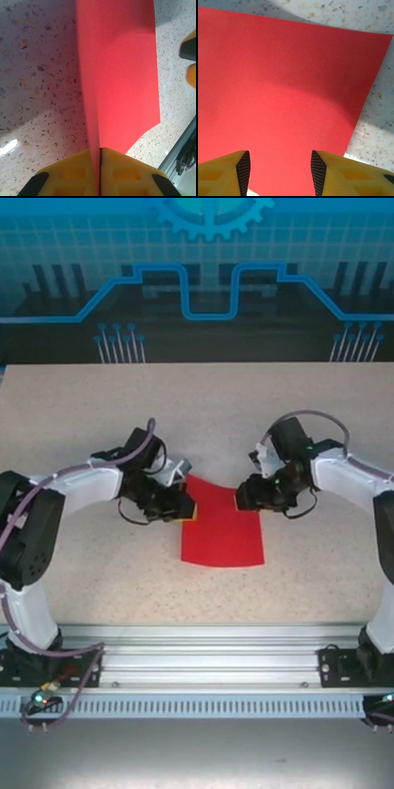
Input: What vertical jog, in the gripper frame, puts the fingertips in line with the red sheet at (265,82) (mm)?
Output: up by 26 mm
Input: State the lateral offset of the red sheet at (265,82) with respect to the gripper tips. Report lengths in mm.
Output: left by 12 mm
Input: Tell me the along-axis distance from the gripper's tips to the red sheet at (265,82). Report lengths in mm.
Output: 58 mm
